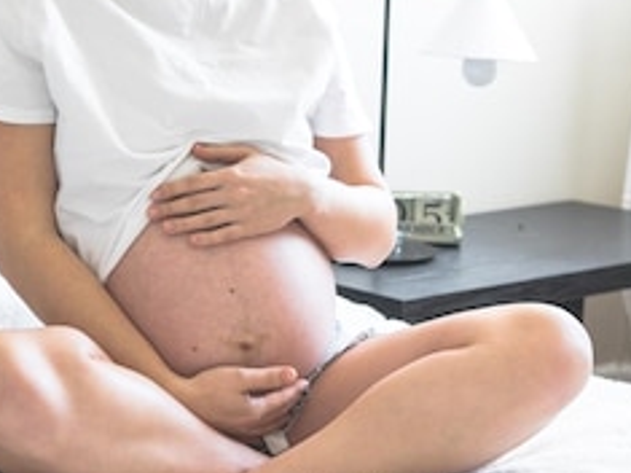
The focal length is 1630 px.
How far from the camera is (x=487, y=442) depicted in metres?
1.40

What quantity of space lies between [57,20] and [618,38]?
1.78 metres

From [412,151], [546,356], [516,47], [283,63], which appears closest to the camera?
[546,356]

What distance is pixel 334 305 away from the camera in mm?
1628

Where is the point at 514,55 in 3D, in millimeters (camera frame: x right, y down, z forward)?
(280, -258, 2368)

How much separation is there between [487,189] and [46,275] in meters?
1.59

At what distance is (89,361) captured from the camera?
4.46 ft

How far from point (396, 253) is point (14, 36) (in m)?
1.01

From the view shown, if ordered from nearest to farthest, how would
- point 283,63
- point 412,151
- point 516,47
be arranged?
point 283,63, point 516,47, point 412,151

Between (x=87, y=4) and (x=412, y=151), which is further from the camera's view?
(x=412, y=151)

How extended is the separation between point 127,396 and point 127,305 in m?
0.19

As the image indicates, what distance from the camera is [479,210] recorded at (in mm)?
2968

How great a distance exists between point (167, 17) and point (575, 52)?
1.59 metres

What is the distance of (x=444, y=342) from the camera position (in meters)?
1.47

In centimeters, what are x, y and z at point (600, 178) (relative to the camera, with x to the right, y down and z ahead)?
(53, -11, 318)

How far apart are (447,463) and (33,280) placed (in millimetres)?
413

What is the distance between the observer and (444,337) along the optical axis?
1476 millimetres

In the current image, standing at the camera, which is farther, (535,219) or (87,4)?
(535,219)

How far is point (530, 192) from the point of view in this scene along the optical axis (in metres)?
3.06

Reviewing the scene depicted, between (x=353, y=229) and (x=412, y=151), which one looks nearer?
(x=353, y=229)

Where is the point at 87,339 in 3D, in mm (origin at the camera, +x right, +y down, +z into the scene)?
(-197, 90, 1408)

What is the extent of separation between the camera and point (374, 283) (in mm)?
2284

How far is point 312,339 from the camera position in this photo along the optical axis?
1.55m
